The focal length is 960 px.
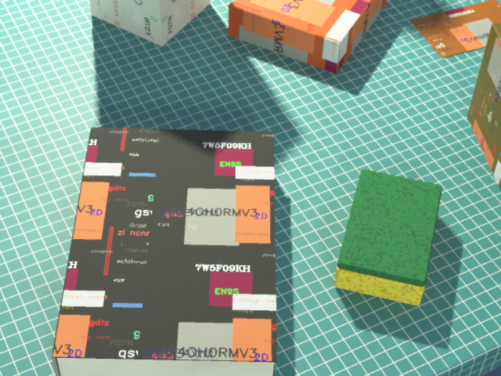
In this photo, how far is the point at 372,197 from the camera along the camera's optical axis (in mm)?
650

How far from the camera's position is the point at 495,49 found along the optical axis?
2.223ft

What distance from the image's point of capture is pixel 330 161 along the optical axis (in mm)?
709

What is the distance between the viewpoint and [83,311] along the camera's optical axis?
0.57 metres

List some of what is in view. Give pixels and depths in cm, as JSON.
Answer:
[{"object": "book", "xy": [171, 257], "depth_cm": 60.2}]

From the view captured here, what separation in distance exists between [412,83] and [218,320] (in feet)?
0.98

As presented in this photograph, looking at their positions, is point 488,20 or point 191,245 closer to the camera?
point 191,245

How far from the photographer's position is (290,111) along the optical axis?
74.5 centimetres

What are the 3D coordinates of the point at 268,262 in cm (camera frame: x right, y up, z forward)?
(1.1, -4.7, 60.1)

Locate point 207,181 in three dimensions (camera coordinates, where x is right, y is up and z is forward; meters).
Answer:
(-0.029, 0.004, 0.647)

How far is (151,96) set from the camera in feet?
2.47

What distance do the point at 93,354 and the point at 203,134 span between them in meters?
0.19

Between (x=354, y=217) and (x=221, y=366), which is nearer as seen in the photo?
(x=221, y=366)

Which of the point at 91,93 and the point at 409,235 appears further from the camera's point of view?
the point at 91,93

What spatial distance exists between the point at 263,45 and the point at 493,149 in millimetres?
211

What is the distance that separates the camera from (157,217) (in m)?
0.62

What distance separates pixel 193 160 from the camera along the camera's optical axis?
660 mm

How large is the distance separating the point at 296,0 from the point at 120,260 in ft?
0.98
